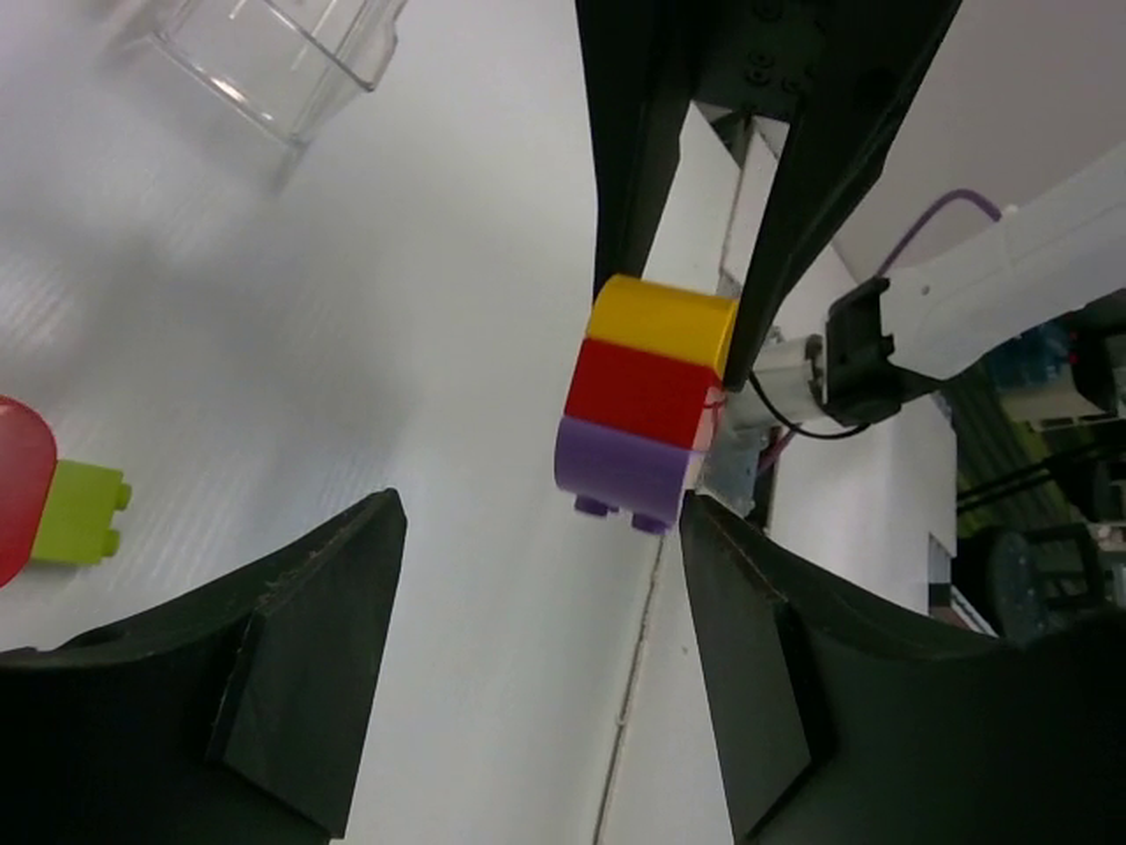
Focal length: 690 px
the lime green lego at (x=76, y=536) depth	22.0 cm.
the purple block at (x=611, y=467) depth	16.5 cm.
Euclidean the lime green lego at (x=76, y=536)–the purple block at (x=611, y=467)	17.9 cm.
